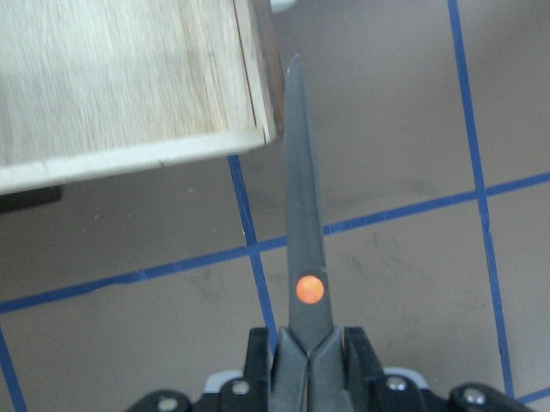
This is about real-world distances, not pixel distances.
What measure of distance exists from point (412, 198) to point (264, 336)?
0.950 ft

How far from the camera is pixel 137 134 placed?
0.802ft

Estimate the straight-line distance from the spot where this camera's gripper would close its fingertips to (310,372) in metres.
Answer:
0.017

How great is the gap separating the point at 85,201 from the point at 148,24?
0.179 metres

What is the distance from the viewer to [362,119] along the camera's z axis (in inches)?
15.04

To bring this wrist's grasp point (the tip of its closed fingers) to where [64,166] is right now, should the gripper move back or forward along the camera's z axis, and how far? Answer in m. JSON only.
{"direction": "forward", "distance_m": 0.030}

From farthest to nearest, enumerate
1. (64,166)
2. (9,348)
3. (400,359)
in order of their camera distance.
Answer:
(400,359) → (9,348) → (64,166)

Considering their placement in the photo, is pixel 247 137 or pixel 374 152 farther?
pixel 374 152

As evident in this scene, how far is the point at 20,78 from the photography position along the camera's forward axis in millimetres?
225

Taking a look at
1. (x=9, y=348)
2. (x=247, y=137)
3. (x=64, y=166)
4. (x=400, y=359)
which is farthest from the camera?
(x=400, y=359)

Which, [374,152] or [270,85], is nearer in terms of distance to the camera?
[270,85]

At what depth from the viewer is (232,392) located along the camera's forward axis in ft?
0.362

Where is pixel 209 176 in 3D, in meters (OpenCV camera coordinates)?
(-0.061, -0.029, 0.367)

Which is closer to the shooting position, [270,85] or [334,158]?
[270,85]

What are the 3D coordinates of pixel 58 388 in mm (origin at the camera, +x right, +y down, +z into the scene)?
(-200, 167, 366)

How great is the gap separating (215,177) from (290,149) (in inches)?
8.78

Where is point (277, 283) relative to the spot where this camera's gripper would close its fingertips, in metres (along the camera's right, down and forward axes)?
(-0.011, 0.016, 0.225)

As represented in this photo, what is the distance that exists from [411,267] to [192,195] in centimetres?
22.9

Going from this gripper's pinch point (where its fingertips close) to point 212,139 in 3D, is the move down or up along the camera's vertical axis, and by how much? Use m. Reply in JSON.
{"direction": "up", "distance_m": 0.094}

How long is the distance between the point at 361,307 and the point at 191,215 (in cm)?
19.1

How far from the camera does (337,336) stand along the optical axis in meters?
0.149

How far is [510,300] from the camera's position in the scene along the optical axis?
0.423 metres

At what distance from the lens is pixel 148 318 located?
1.219ft

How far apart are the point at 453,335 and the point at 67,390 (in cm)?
38.4

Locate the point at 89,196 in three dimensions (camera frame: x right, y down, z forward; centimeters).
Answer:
(-16.5, -1.0, 35.3)

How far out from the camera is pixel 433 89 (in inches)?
15.31

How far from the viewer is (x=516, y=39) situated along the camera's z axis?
39.5cm
